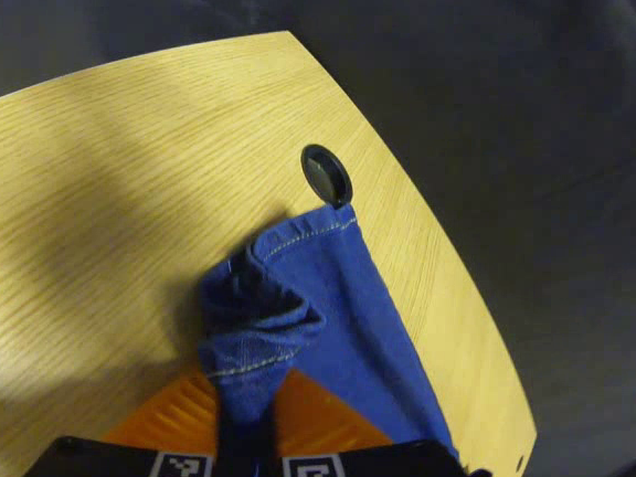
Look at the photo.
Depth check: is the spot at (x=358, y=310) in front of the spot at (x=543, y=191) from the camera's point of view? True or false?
true
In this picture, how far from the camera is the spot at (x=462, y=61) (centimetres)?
It's 27.3 cm away.
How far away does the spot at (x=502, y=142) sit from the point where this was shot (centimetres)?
Its depth is about 31.2 cm.
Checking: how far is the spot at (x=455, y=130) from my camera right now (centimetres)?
Approximately 33.0 cm.
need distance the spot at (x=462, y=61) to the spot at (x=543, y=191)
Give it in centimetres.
17.2 cm or so.
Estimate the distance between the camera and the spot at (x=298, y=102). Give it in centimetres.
Roughly 27.8 cm from the viewpoint.
